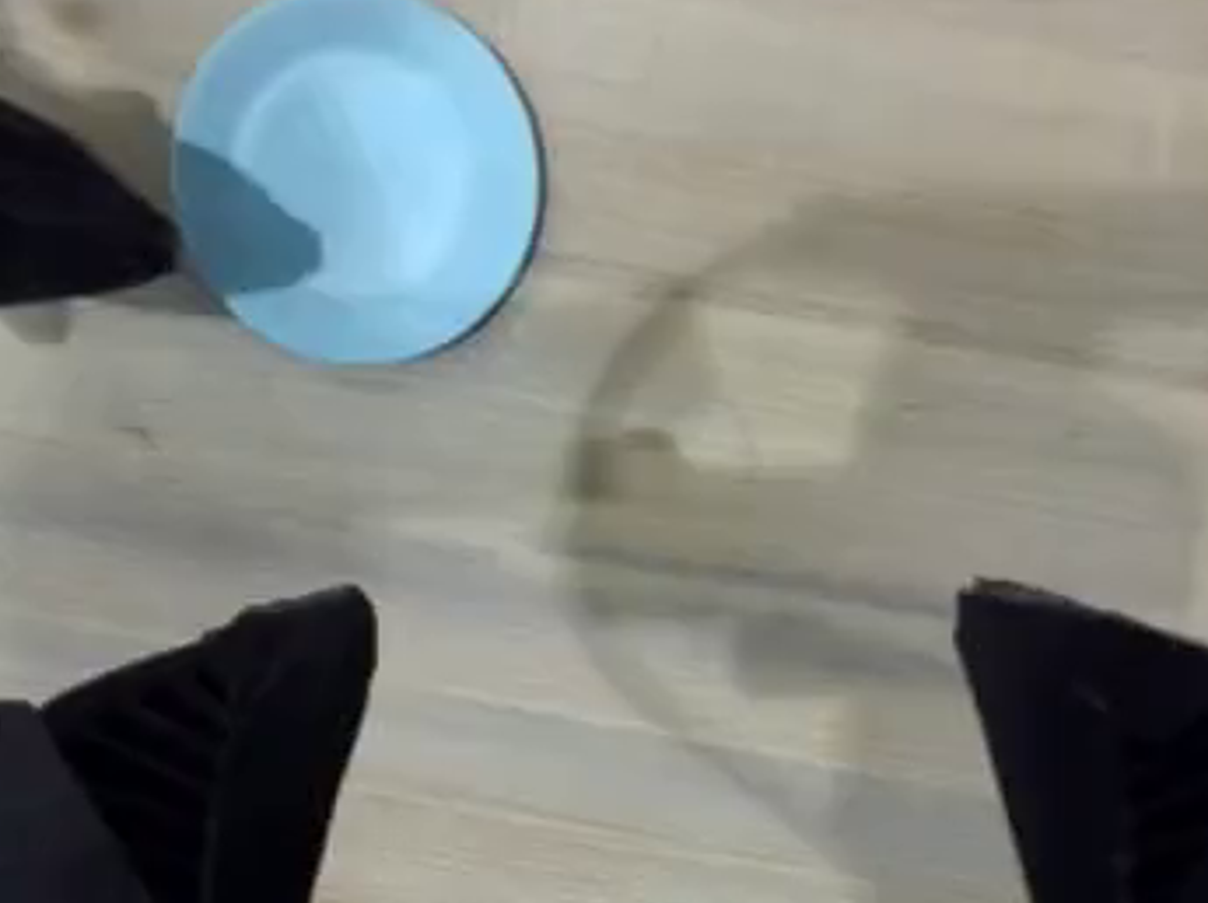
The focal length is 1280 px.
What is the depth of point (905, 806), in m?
0.434
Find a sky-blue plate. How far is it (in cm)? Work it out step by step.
Position in the image: (358, 152)
Opposite edges: (173, 173), (540, 173)
Size in pixels = 540 − 173 = 367 px
True size ≈ 11.6 cm
Distance from the camera = focal length × true size / size in pixels = 1280 × 11.6 / 367 = 40.5 cm
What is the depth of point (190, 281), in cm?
41.3
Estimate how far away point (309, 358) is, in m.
0.415
